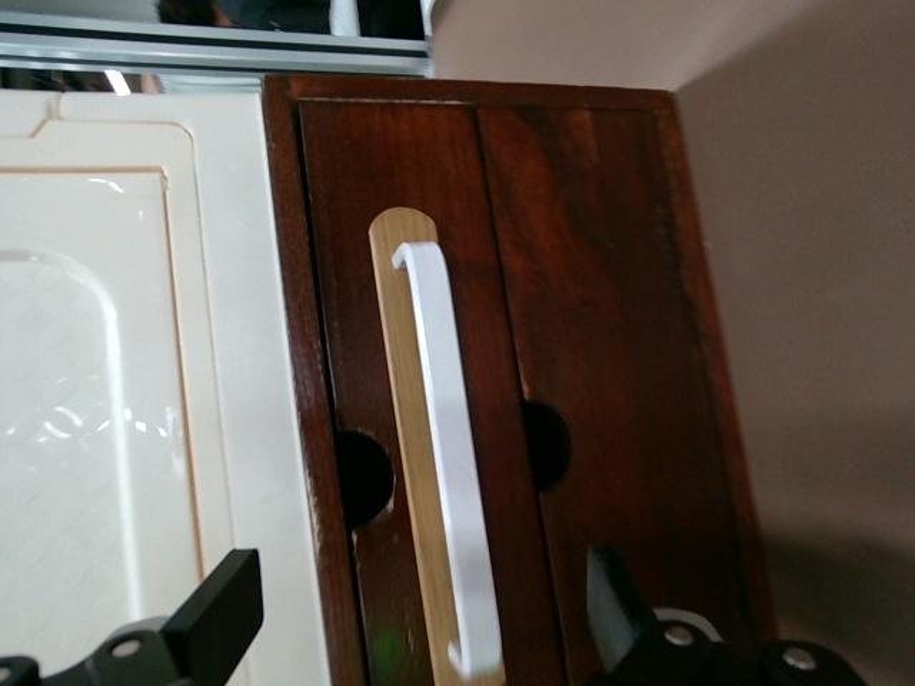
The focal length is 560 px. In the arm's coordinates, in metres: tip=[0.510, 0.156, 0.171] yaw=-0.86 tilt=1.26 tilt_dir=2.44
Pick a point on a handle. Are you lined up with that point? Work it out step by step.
Handle: at (475, 656)
Going straight down, the gripper lands at: (849, 438)
Offset right in the image ≈ -0.003 m
Offset up in the image ≈ -0.059 m
Image right, in the arm's axes = (cos(yaw), sin(yaw)) = (cos(-0.86), sin(-0.86)) = (0.652, -0.758)
Image up, in the arm's axes = (-sin(yaw), cos(yaw)) = (0.758, 0.652)
Move = offset right × image right + offset up × image up = -0.003 × (0.652, -0.758) + (-0.059) × (0.758, 0.652) = (-0.047, -0.036) m
Target = tip + move = (0.510, 0.156) + (-0.047, -0.036) = (0.463, 0.120) m
Length of the move = √((-0.047)² + (-0.036)²) = 0.059 m
Lined up (within 0.02 m)? 0.059 ≥ 0.02, so no
